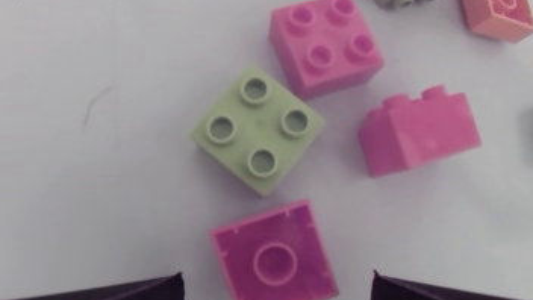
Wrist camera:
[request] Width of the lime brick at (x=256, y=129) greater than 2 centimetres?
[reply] yes
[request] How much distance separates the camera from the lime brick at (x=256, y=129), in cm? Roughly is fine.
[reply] 10 centimetres
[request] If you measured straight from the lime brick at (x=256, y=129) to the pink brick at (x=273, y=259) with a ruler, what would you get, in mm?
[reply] 40 millimetres
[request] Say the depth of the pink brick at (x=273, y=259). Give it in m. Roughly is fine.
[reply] 0.10 metres
